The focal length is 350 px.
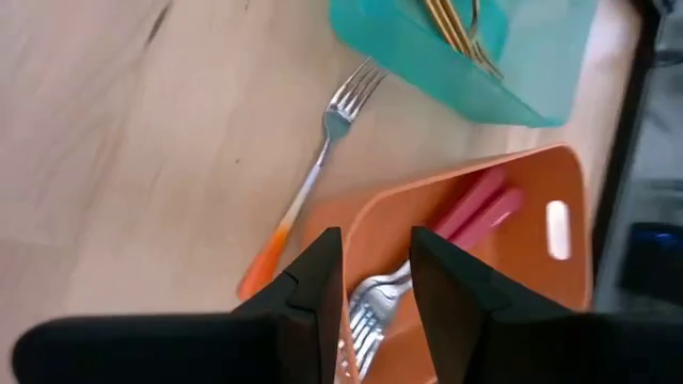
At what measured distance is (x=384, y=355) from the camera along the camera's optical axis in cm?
24.6

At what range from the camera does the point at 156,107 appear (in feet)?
0.59

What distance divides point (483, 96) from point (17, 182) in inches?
10.42

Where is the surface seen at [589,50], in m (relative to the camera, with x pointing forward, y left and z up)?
(0.386, -0.281, 0.161)

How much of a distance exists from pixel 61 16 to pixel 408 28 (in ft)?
0.55

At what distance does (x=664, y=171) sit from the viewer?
460 millimetres

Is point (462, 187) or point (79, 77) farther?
point (462, 187)

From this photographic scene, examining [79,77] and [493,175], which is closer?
[79,77]

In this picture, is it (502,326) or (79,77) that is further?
(79,77)

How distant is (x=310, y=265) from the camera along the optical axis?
3.06 inches

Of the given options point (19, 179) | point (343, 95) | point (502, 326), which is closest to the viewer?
point (502, 326)

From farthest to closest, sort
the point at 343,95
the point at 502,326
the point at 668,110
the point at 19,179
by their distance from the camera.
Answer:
the point at 668,110 → the point at 343,95 → the point at 19,179 → the point at 502,326

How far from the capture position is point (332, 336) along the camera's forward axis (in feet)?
0.26

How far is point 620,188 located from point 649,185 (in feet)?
0.24

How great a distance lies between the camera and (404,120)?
0.866 ft

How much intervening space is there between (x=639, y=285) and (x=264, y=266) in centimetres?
48.8

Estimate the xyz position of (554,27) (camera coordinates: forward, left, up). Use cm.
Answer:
(28.3, -17.7, 13.7)

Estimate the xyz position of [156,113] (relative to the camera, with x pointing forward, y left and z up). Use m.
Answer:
(0.181, 0.097, 0.042)

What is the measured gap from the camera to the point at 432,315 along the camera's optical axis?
8.5 cm

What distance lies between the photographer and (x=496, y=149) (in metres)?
0.32

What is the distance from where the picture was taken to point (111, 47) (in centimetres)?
16.9

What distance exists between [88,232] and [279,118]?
118mm

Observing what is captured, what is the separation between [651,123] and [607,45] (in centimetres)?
12.1
